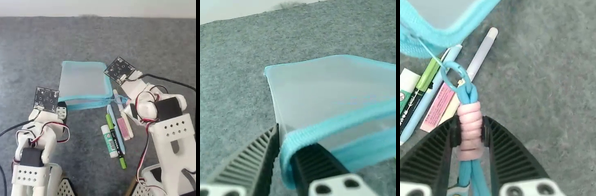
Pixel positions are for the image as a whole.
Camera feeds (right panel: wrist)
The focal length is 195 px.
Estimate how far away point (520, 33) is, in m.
0.254
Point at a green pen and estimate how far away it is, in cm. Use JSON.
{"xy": [407, 118], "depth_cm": 23.0}
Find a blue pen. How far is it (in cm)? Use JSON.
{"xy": [429, 97], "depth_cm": 23.3}
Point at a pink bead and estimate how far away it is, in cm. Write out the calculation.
Location: (470, 118)
Opposite edges: (469, 104), (470, 159)
Span in the image = √((470 - 469)² + (159 - 104)²) = 55 px
Actual span ≈ 3.6 cm
Distance from the camera = focal length · actual span / span in the image = 195 · 3.6 / 55 = 12.8 cm
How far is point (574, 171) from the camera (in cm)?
28.0
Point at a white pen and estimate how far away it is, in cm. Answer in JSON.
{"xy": [481, 53], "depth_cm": 23.7}
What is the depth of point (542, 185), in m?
0.077
